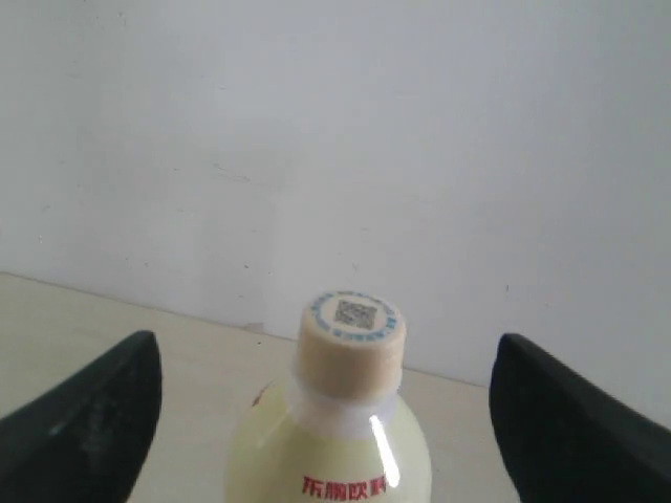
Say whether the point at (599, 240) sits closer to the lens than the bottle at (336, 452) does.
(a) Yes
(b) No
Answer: (b) No
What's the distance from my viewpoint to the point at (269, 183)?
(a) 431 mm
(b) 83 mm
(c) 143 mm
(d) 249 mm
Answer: (a) 431 mm
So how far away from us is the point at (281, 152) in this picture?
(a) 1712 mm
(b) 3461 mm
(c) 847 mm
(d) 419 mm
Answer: (d) 419 mm
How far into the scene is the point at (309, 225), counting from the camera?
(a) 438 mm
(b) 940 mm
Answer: (a) 438 mm
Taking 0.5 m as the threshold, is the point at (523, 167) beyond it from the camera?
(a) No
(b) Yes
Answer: (a) No
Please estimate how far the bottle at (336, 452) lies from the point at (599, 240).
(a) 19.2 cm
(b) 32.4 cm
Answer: (b) 32.4 cm
